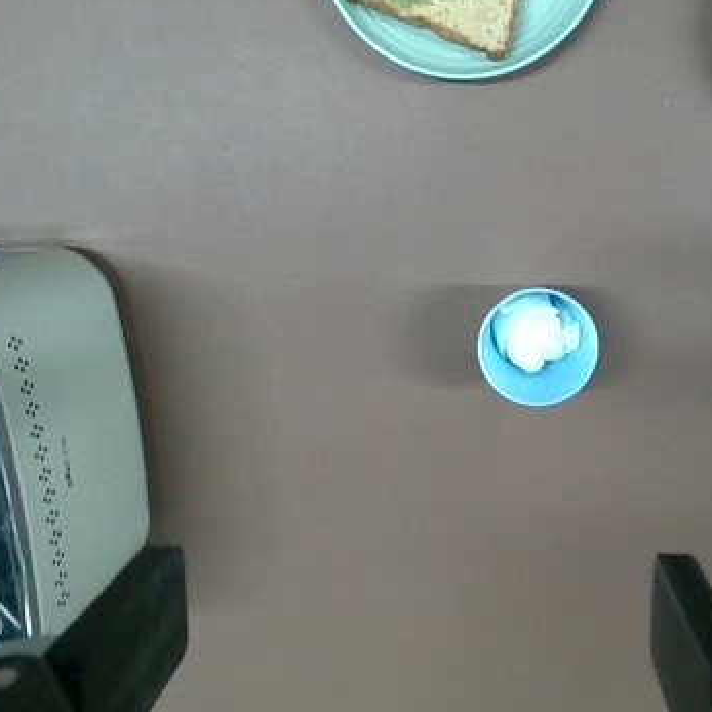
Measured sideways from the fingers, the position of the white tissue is 54 mm right.
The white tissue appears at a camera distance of 556 mm.
